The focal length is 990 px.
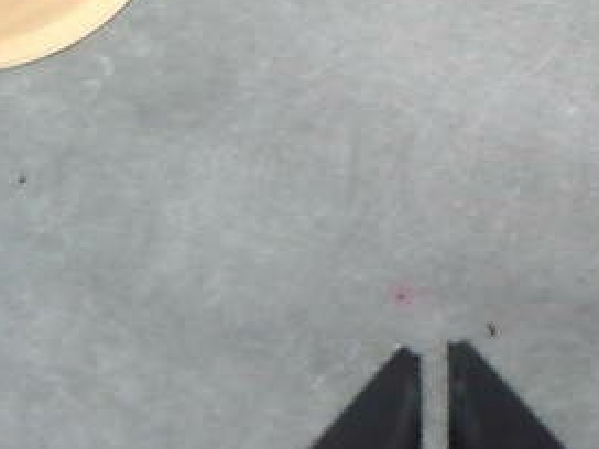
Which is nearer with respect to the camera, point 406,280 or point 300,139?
point 406,280

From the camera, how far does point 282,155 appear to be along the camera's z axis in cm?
41.2

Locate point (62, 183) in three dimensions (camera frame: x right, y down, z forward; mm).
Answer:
(-93, -17, 415)

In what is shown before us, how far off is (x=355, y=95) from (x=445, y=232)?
73 millimetres

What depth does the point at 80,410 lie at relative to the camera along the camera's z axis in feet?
1.246

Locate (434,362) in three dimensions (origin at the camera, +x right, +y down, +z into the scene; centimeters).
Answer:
(5.1, 5.2, 37.5)

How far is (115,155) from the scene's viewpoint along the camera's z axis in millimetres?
418

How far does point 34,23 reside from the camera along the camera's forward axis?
1.425 feet

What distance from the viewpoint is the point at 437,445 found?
0.398ft

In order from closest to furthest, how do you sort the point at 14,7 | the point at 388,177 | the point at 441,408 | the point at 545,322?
the point at 441,408, the point at 545,322, the point at 388,177, the point at 14,7

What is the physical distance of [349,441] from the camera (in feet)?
0.330

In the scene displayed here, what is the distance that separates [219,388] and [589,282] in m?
0.146

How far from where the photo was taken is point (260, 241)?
39.9 cm

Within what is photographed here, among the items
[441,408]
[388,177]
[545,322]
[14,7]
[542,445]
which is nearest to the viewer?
[542,445]

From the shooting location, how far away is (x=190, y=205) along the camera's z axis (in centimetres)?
40.7

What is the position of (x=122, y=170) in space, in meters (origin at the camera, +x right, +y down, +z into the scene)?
(-0.071, -0.022, 0.415)

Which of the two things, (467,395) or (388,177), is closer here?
(467,395)

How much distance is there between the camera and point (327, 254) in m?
0.395

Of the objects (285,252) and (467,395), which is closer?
(467,395)

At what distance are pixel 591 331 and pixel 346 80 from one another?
14.6 centimetres

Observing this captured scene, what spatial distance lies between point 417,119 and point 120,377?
0.504ft

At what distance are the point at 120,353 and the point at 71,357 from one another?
17 mm
